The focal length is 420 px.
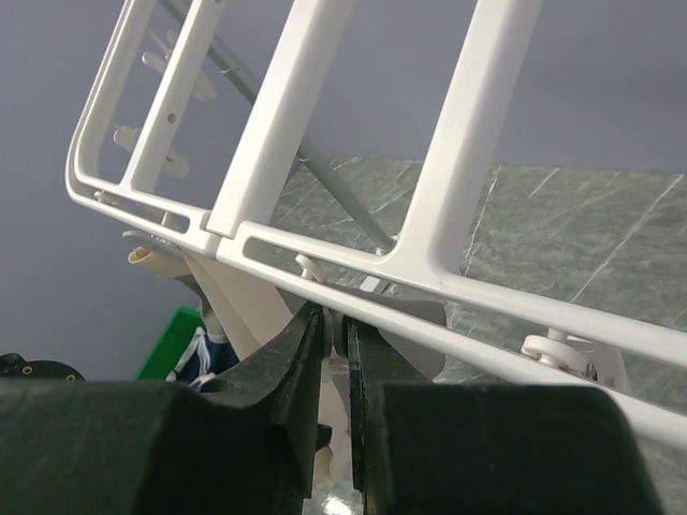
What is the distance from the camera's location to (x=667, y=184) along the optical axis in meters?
0.513

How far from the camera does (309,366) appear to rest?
4.07 inches

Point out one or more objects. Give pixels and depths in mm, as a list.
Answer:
- navy garment (209, 359): 729 mm
- small white clip (309, 267): 129 mm

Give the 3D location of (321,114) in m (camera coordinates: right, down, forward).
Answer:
(-0.063, -0.295, 0.878)

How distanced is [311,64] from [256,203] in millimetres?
59

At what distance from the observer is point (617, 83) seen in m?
0.466

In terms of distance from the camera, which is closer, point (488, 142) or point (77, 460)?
point (77, 460)

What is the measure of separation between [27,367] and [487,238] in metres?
0.545

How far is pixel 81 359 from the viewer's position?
83.0cm

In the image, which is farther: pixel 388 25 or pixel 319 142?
pixel 319 142

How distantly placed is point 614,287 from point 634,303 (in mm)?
29

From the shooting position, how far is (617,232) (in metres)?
0.513

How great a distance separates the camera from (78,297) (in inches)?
31.83

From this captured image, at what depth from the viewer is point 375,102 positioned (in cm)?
74.4

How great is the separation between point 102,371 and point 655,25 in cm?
103.6

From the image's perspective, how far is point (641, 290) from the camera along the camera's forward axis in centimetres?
46.2

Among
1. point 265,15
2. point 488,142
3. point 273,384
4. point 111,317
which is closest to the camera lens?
point 273,384

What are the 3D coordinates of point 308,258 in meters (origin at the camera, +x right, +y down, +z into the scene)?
(-0.013, 0.001, 0.131)
